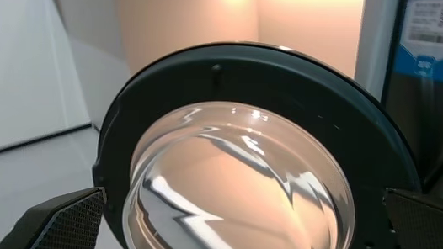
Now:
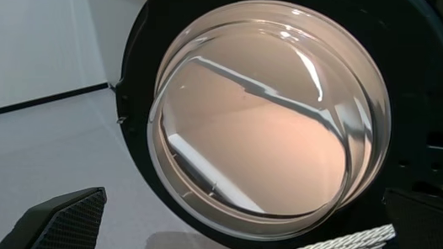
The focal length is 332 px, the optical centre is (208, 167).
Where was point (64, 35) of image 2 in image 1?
[46, 81]
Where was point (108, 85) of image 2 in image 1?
[92, 125]
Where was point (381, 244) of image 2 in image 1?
out of view
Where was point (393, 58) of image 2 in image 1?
[351, 156]
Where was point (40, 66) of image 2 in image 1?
[22, 111]
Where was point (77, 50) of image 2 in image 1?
[60, 93]
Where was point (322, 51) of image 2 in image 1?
[284, 150]
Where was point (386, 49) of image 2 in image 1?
[343, 148]
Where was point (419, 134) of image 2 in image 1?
[381, 220]
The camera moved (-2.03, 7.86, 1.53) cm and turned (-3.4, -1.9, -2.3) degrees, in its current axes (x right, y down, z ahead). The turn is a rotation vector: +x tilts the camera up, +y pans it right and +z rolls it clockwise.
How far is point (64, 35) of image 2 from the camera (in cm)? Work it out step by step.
Match in image 1: (46, 81)
Lens distortion: small
Without the rotation = (46, 81) rotated by (3.4, 1.9, 2.3) degrees = (61, 55)
Shift in y = 55 - 35 = 20 px
Pixels from centre = 55 - 167 = -112 px
Depth = (focal length × move down - pixels from centre × move ahead) / shift = (332 × 7.86 - (-112) × 1.53) / 20 = (2609.52 - (-171.36)) / 20 = 2780.88 / 20 = 139.0 cm
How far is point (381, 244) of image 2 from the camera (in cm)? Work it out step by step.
Match in image 1: out of view, so can't triangulate
Depth ≈ 34.5 cm
